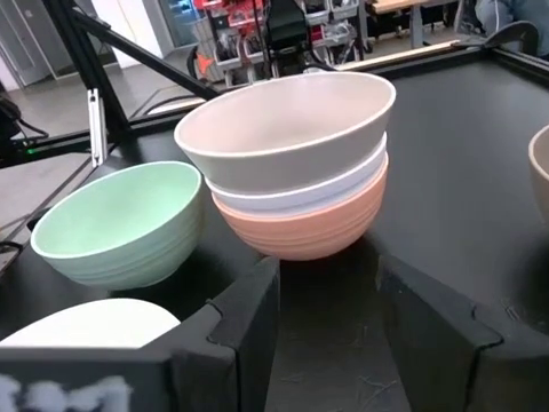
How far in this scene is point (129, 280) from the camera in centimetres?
28.8

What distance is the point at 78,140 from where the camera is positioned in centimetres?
64.1

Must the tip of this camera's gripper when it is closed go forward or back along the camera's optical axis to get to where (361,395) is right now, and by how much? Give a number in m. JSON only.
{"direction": "forward", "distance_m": 0.087}

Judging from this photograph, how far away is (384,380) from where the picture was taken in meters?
0.198

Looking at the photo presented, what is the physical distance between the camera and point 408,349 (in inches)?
3.20

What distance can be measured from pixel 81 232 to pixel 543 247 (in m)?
0.375

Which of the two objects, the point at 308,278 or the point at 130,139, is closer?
the point at 308,278

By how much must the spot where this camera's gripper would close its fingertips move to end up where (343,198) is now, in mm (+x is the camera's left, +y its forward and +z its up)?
(-30, 126, 23)

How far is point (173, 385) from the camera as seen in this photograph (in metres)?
0.035

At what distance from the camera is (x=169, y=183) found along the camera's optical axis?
36.2cm

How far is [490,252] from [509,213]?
48 millimetres

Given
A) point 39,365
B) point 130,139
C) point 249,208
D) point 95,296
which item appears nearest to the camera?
point 39,365

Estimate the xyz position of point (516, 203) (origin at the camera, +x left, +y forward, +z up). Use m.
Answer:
(-0.196, 0.287, 0.002)

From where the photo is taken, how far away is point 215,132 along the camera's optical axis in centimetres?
31.1

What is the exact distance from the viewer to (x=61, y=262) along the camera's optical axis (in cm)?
26.2

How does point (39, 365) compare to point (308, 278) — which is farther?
point (308, 278)

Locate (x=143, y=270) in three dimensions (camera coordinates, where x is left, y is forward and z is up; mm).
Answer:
(100, 284, -49)

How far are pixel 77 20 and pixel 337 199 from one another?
21.56 inches

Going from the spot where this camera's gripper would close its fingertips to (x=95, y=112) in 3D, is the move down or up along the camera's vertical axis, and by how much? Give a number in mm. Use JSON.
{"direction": "up", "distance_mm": 168}

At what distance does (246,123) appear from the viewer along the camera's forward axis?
0.335 metres

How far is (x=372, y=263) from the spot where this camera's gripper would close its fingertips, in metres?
0.173

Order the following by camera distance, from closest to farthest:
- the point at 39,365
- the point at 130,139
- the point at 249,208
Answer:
1. the point at 39,365
2. the point at 249,208
3. the point at 130,139

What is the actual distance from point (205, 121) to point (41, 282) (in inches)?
8.45

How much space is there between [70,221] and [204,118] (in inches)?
6.14

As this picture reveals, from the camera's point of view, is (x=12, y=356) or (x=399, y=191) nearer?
(x=12, y=356)

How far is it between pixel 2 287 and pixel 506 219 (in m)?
0.446

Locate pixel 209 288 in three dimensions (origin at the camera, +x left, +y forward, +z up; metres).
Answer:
(0.049, 0.285, -0.064)
